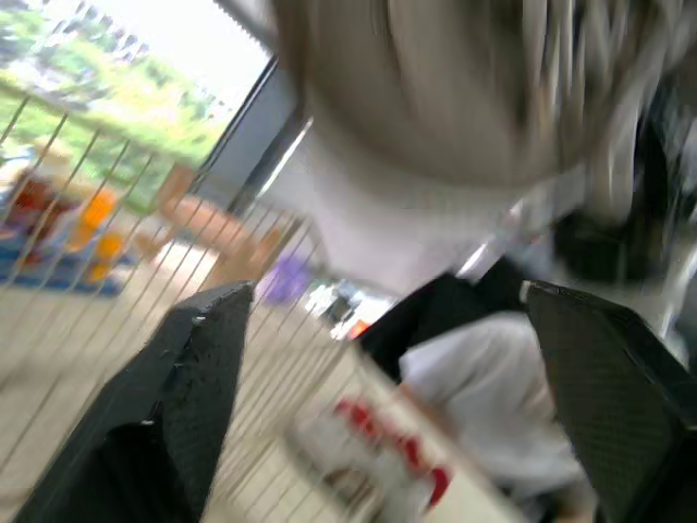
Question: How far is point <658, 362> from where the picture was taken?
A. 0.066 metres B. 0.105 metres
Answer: A

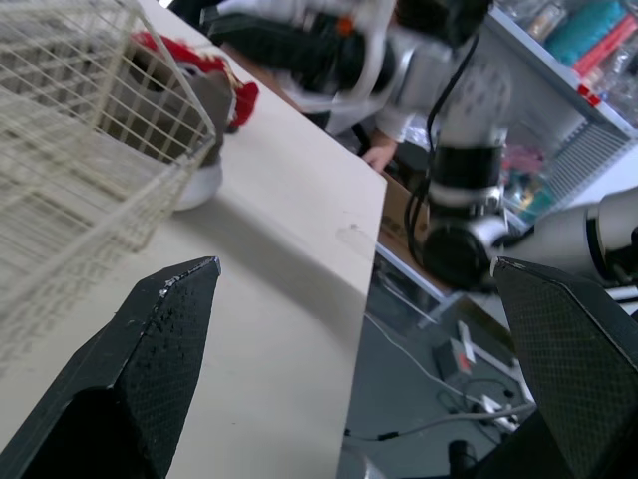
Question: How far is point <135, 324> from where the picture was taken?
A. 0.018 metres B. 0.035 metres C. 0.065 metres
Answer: C

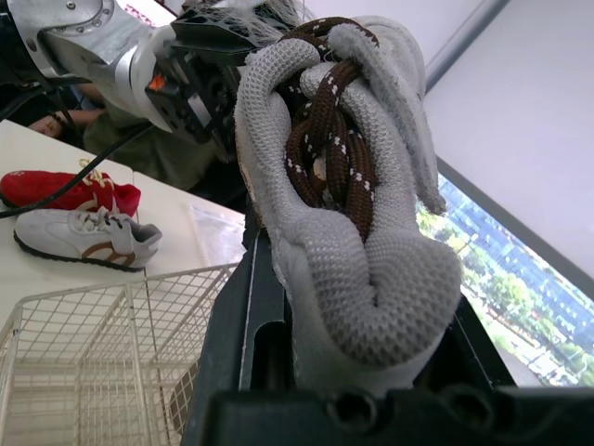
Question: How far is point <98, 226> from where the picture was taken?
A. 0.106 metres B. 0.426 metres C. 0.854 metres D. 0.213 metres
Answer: B

